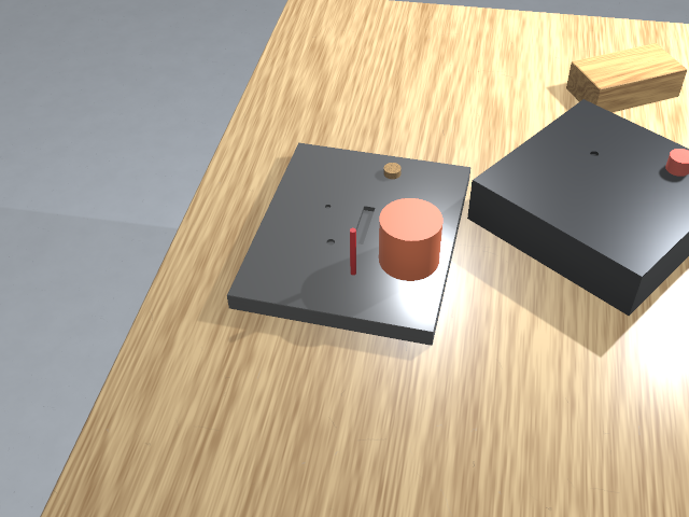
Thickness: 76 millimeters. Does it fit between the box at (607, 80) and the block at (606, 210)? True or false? false
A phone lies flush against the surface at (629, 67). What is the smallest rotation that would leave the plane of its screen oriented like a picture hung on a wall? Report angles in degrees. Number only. 90
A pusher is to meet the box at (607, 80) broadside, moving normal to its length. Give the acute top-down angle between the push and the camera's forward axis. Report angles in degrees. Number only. 20
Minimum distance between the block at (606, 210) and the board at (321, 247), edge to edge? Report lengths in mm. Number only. 6
